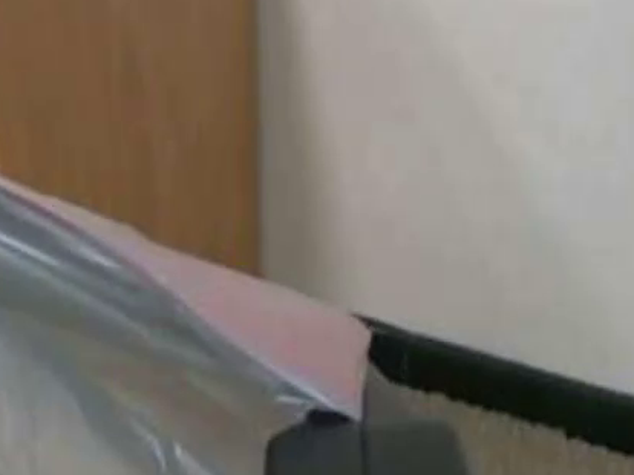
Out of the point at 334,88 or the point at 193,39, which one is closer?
the point at 193,39

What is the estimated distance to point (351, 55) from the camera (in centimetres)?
64.4

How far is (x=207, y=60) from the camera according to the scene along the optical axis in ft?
1.860

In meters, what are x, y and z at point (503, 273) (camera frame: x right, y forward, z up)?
(0.177, 0.710, -0.027)

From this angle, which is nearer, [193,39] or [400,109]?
[193,39]

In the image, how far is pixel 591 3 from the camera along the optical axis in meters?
0.568

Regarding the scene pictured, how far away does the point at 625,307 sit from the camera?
2.270ft

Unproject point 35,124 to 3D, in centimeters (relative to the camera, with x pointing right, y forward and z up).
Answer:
(-13.6, 36.1, 4.1)

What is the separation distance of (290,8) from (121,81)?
0.230m

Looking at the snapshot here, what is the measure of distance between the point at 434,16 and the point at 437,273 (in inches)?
8.03

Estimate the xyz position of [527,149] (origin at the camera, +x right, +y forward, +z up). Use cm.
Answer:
(17.8, 64.0, 5.5)

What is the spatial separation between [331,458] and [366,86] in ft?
1.787

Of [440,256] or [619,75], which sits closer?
[619,75]

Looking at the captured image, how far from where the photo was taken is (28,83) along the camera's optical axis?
13.78 inches

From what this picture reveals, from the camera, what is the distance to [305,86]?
669 millimetres

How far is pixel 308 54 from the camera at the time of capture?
65.3 cm

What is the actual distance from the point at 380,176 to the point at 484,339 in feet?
0.570

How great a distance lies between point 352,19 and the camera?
0.626 meters

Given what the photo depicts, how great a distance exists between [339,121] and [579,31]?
208 millimetres

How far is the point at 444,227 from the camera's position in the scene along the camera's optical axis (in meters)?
0.703

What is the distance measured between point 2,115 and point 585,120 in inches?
17.93
